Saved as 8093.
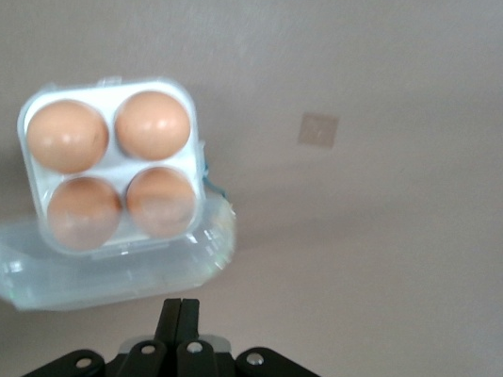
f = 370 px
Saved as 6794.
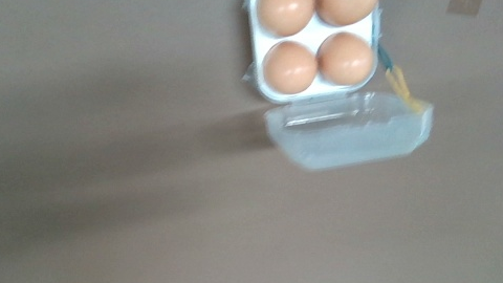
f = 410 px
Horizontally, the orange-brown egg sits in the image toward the right.
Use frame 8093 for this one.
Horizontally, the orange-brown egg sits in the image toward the left.
